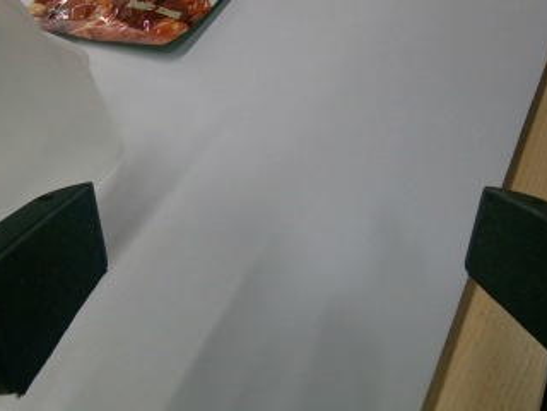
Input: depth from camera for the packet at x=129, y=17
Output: 0.253 m.
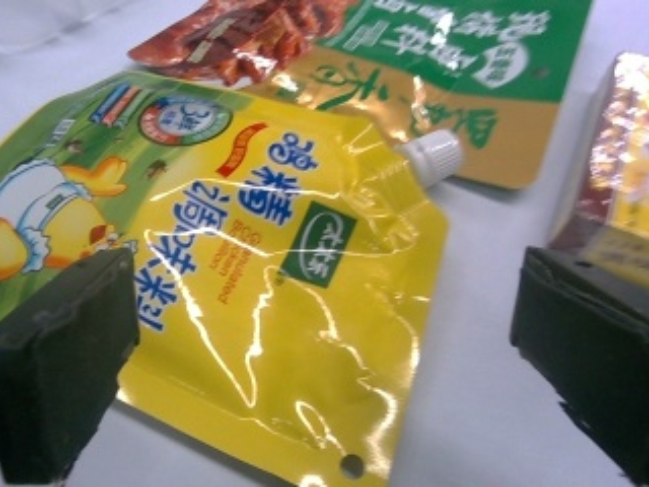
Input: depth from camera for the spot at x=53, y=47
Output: 0.268 m.
